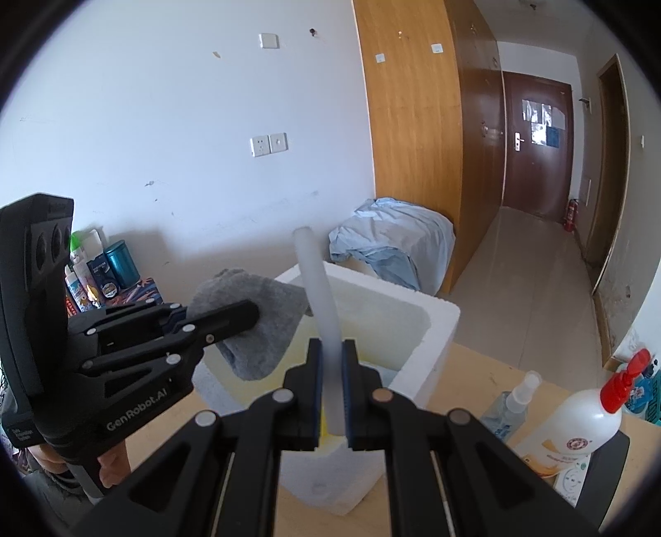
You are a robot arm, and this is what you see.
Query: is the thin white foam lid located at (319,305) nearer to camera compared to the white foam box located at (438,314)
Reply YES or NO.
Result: YES.
